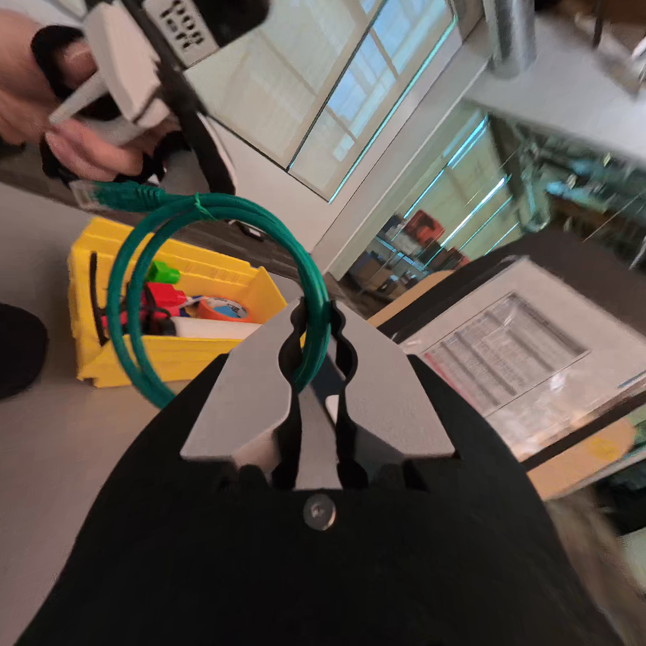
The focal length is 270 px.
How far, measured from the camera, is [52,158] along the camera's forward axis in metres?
0.185

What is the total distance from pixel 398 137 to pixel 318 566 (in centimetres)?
386.8

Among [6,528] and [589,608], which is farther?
[6,528]

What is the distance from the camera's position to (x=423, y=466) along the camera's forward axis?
0.201 ft

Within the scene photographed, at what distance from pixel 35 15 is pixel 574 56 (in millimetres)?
3826

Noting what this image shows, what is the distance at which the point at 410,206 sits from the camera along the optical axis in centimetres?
413.5

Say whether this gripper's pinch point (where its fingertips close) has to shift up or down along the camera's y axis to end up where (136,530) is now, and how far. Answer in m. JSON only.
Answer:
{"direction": "down", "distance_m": 0.052}

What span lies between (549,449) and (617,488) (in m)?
5.287

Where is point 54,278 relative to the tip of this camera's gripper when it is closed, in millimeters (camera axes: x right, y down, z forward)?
(-370, -49, 221)

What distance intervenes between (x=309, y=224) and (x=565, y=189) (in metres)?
3.348

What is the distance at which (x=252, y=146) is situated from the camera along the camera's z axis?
2.608 meters

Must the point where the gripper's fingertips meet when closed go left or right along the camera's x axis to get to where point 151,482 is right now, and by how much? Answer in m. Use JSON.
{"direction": "left", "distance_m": 0.035}

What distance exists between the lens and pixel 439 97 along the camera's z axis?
2.848 m

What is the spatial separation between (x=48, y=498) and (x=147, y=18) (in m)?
0.371

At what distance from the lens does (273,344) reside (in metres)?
0.099

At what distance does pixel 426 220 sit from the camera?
12.765ft

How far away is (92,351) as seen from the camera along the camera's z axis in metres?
0.287

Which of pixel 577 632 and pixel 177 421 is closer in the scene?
pixel 577 632

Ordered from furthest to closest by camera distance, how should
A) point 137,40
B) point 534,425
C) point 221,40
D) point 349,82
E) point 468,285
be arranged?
point 349,82
point 468,285
point 534,425
point 221,40
point 137,40

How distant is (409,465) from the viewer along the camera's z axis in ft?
0.204

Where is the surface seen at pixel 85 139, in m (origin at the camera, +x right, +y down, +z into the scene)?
(-0.151, -0.117, 0.172)

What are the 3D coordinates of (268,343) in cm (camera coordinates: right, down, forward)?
(-2.0, 0.7, 10.0)

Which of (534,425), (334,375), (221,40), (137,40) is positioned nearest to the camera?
(137,40)

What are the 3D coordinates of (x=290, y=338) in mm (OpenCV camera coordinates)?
(-12, 6, 102)

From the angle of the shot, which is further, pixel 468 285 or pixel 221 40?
pixel 468 285

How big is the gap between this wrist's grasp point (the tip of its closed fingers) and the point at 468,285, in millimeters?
399

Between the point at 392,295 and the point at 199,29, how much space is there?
174.88 inches
